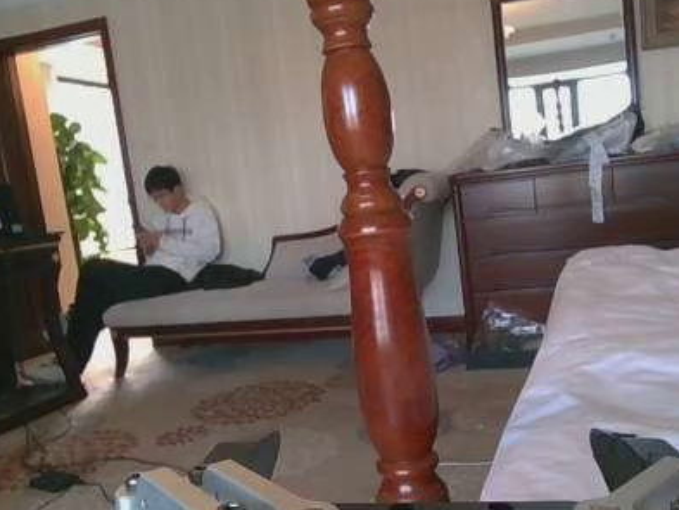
(1) If you measured straight from the surface at (x=615, y=213) to the coat stand at pixel (x=368, y=208) with a ruler, what would you get? Give it in feet. Return JSON.
Solution: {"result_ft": 8.6}
(2) Estimate the camera's range to the surface at (x=636, y=57). Give it in feet. Return JSON.
Solution: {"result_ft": 11.1}
(3) How far away does the coat stand at pixel (x=368, y=208) sit from the point where this was shot? Give it in feet. Return JSON.
Solution: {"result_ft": 2.6}
(4) For the surface at (x=615, y=213) and the surface at (x=666, y=344), whose distance to the camera is larger? Return JSON.
Solution: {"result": "surface at (x=615, y=213)"}
(5) What distance separates the surface at (x=441, y=120) from the camera? Give it in feet. Return JSON.
Solution: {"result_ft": 12.4}
(6) What is the distance between the surface at (x=522, y=201) and the surface at (x=666, y=344), measured point to point? Give it in feet. Return JSON.
Solution: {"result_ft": 8.1}
(7) Could you check if the surface at (x=662, y=161) is closer to the camera than 20 feet? Return JSON.
Solution: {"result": true}
(8) Need depth of the surface at (x=522, y=201) from the camera. Give it in feet. Return JSON.
Solution: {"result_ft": 10.6}
